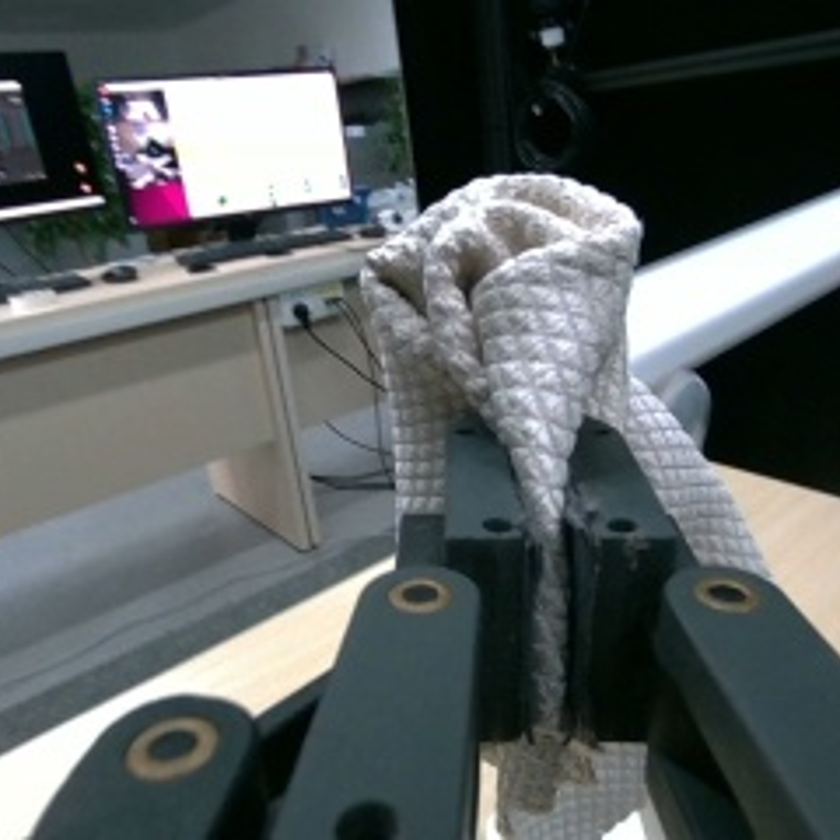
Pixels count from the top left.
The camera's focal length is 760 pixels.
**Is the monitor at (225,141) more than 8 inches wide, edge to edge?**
yes

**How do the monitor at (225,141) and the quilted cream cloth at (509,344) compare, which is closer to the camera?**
the quilted cream cloth

